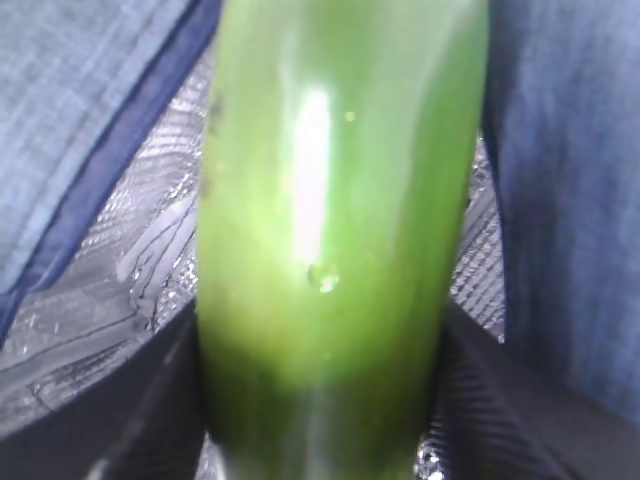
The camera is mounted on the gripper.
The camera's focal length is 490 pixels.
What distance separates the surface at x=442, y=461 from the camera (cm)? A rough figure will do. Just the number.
10
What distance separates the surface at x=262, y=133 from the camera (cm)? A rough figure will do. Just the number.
7
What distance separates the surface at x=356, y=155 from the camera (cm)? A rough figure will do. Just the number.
7
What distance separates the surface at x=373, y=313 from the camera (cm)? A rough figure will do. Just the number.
8
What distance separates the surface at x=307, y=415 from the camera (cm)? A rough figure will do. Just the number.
9
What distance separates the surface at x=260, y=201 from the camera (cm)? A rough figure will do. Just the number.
7
